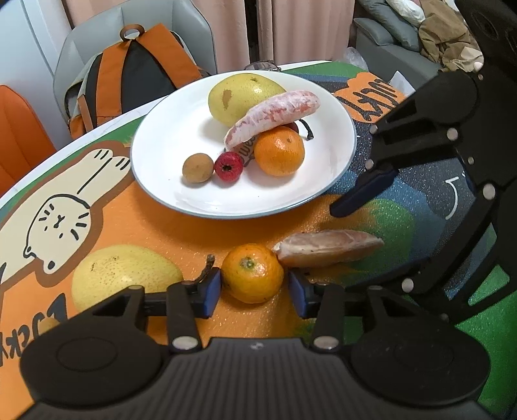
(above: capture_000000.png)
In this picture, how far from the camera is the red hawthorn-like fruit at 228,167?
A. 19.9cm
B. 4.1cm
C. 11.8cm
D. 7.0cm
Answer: A
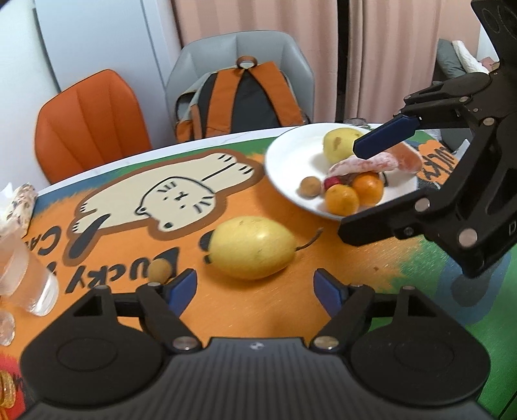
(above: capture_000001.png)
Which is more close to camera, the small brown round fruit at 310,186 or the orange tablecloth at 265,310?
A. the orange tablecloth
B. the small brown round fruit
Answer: A
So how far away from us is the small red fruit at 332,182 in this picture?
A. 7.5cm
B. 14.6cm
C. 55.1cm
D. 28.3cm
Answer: D
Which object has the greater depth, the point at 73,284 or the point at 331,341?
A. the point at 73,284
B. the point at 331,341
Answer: A
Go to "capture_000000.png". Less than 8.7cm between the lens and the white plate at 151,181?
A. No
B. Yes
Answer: A
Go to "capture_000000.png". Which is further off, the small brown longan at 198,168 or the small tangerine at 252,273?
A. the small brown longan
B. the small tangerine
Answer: A
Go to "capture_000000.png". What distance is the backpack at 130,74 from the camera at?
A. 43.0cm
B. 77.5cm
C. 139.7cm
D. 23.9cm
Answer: A
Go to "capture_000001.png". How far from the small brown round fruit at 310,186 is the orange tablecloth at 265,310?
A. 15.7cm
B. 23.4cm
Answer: A
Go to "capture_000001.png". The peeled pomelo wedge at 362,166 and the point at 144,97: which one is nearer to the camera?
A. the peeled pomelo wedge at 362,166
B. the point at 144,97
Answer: A
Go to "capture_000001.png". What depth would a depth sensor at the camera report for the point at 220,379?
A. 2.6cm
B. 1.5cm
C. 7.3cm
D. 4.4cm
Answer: D
